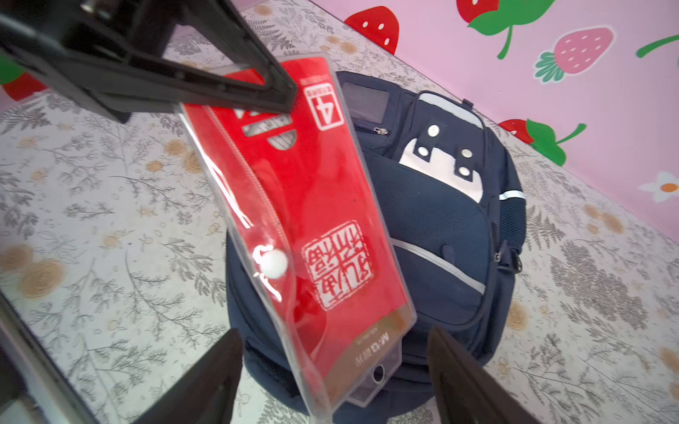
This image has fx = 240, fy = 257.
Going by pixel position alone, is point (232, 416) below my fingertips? Yes.
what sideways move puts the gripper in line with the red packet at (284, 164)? Left by 2.4 cm.
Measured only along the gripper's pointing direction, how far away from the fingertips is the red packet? ~5.4 cm.
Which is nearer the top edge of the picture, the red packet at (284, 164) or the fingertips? The red packet at (284, 164).
